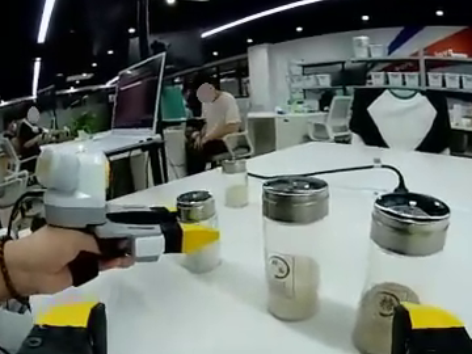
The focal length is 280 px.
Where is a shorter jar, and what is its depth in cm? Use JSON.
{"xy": [294, 199], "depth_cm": 19.6}
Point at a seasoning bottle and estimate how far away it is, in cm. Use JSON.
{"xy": [411, 222], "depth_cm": 13.6}
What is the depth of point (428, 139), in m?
0.979
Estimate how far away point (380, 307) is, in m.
0.157
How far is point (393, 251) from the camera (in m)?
0.145
